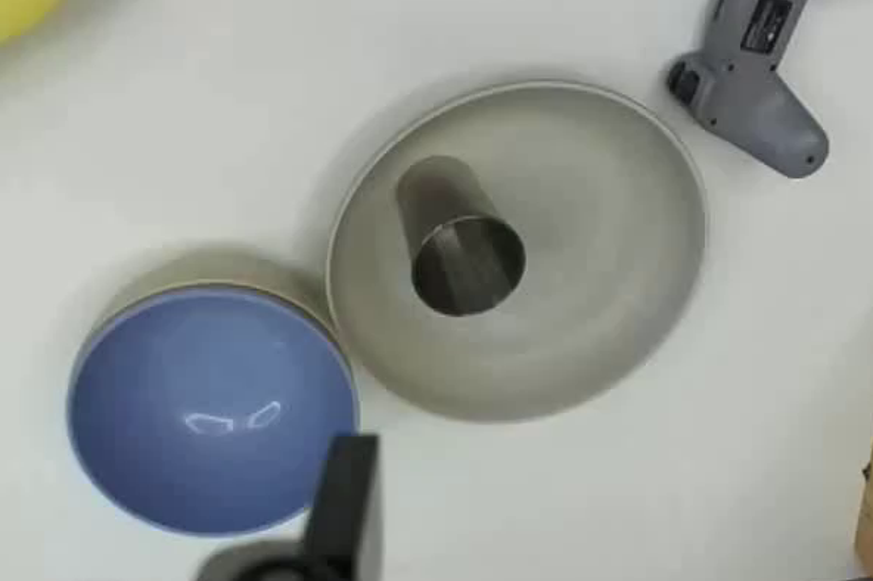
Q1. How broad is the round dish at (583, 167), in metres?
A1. 0.218 m

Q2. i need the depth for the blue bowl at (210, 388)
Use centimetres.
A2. 62.3 cm

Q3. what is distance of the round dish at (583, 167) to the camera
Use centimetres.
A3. 62.7 cm

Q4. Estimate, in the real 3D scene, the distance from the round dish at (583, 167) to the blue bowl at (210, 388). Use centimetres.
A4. 25.1 cm

